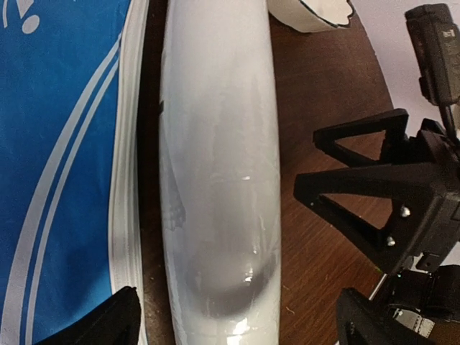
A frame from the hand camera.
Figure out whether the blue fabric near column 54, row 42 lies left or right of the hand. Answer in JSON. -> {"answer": "left"}
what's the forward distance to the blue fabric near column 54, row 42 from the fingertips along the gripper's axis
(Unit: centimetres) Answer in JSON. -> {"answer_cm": 4.8}
